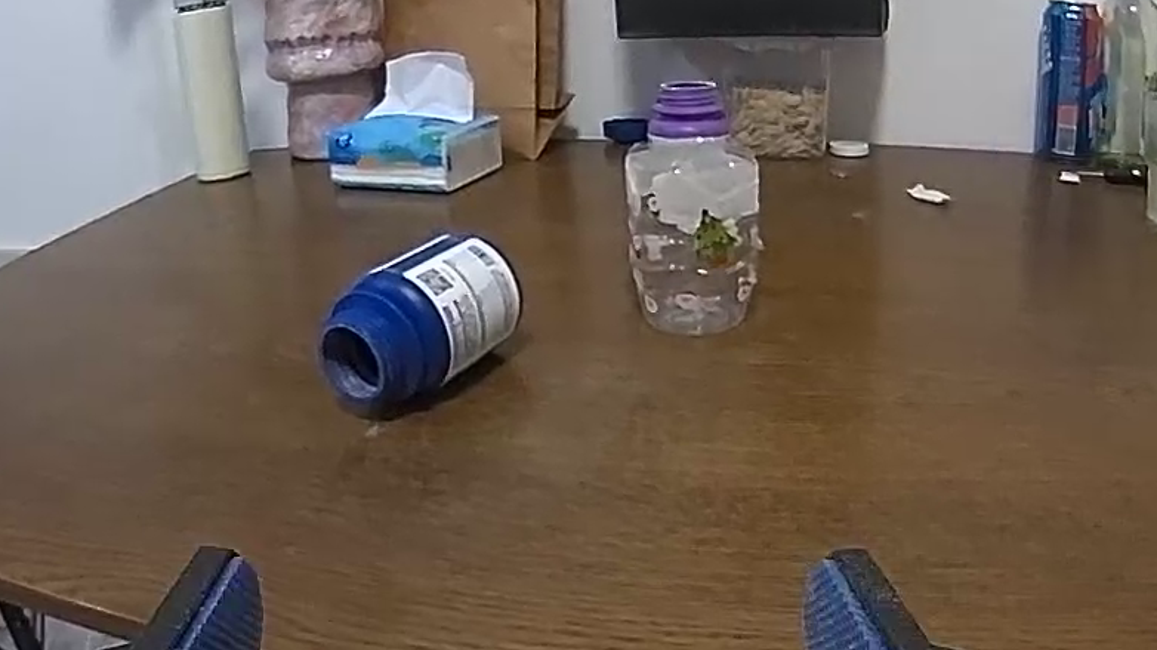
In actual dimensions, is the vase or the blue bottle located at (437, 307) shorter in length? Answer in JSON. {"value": "blue bottle"}
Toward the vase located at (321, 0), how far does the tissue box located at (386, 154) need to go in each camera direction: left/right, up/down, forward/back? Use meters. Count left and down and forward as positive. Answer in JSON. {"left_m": 0.093, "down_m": -0.190, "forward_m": 0.105}
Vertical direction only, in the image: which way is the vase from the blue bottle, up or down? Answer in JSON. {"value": "up"}
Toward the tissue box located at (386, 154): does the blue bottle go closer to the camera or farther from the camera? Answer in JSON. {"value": "farther"}
